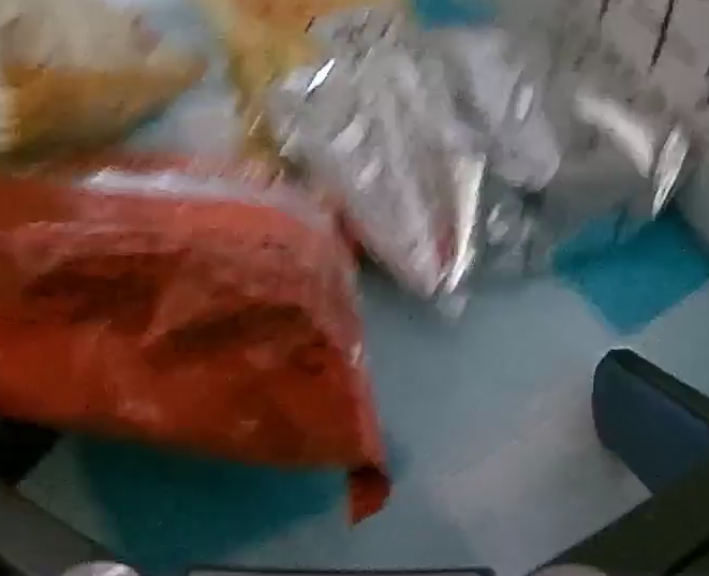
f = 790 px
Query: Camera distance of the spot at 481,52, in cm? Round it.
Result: Maybe 17 cm.
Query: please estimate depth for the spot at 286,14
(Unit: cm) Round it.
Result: Around 21 cm.
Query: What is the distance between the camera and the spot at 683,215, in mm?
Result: Estimated at 187 mm.
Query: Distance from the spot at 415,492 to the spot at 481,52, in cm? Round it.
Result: Straight line: 10 cm.
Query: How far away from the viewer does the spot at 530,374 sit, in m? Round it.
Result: I'd estimate 0.15 m.
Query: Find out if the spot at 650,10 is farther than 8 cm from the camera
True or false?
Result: True
